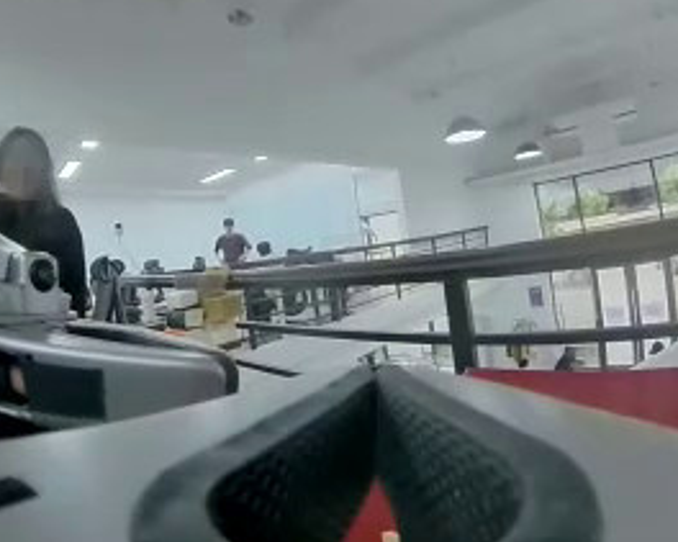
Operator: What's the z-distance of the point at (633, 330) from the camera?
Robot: about 79.3 centimetres
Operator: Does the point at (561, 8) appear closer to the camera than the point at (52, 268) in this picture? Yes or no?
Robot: no
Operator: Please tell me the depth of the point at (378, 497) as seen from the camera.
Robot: about 52.4 centimetres
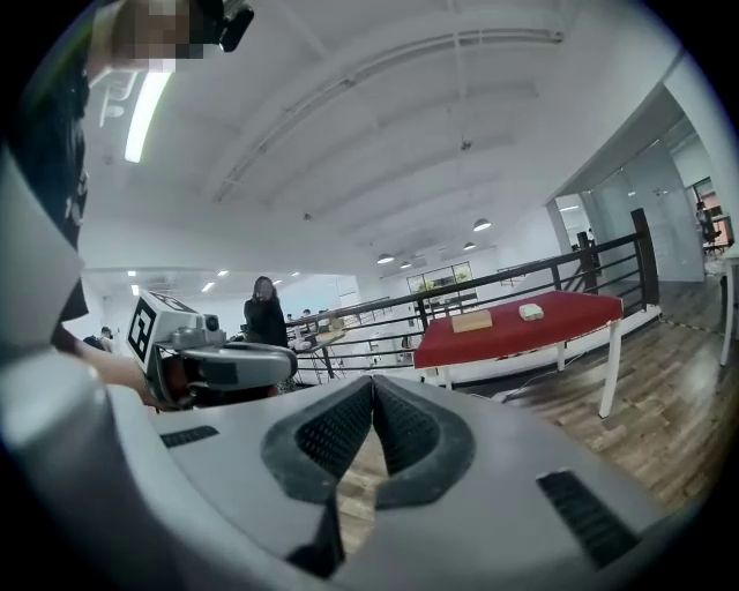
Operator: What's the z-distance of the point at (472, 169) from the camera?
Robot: about 363.7 centimetres
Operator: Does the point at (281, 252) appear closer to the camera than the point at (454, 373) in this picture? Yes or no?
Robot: no
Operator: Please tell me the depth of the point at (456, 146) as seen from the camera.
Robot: about 289.0 centimetres
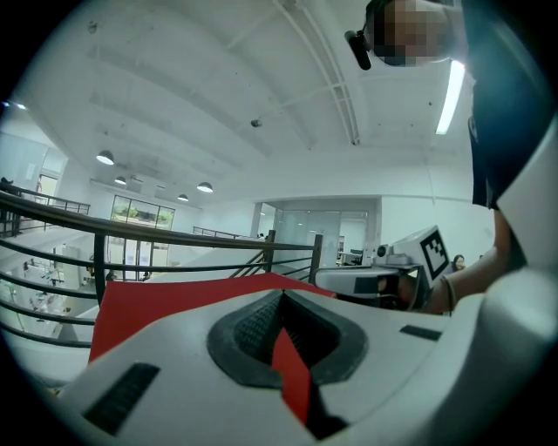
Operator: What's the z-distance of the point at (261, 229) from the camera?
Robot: about 582.2 centimetres
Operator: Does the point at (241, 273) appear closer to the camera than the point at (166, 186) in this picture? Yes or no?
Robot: yes
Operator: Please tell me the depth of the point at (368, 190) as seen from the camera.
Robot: about 240.4 centimetres
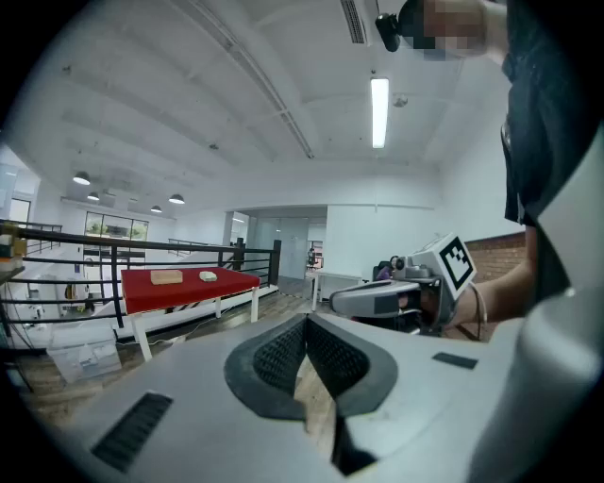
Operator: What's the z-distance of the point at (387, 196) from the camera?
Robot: about 277.8 centimetres
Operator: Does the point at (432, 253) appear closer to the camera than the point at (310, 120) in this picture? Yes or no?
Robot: yes
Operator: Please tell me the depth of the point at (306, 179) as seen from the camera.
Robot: about 348.2 centimetres
